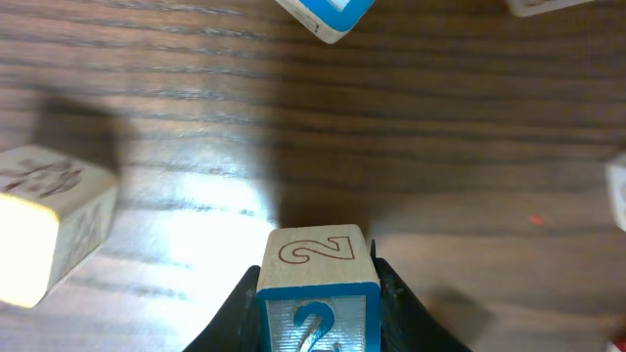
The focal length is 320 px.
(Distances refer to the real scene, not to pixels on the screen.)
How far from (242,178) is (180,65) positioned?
4.0 cm

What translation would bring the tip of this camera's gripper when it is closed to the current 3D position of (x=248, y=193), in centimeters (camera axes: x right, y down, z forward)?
(-2.1, -2.8, 1.5)

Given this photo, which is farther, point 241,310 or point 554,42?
point 554,42

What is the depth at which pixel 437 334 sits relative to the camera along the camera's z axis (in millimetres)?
56

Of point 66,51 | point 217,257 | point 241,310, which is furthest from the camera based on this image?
point 217,257

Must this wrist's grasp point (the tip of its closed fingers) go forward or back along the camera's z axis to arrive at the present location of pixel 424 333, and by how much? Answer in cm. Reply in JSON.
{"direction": "back", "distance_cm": 3.8}

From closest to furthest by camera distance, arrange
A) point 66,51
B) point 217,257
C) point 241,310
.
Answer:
point 241,310 → point 66,51 → point 217,257

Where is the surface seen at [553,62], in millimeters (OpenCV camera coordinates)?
(76, -35, 99)

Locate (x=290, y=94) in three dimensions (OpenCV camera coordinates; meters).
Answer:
(-0.006, -0.025, 0.099)

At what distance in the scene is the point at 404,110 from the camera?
102 mm

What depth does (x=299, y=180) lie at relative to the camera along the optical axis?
10.9 centimetres

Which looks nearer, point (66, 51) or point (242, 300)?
point (242, 300)

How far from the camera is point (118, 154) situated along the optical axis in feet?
0.339

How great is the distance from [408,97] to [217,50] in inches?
2.38

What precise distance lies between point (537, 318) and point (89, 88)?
188 millimetres

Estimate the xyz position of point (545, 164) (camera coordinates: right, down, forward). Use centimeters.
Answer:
(8.2, -0.3, 11.0)

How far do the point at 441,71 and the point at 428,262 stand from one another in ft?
0.228

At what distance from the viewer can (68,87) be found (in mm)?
96

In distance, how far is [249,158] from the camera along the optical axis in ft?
0.346

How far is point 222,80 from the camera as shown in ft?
0.319

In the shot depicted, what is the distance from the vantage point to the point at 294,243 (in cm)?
9.2

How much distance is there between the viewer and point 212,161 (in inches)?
4.14

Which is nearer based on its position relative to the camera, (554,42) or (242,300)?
(242,300)

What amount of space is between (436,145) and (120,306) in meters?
0.132

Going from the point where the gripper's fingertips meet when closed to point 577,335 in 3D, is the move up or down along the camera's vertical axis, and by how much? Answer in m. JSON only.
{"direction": "down", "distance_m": 0.035}

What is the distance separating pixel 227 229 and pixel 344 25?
0.079 meters

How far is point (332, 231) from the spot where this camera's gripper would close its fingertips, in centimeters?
1.9
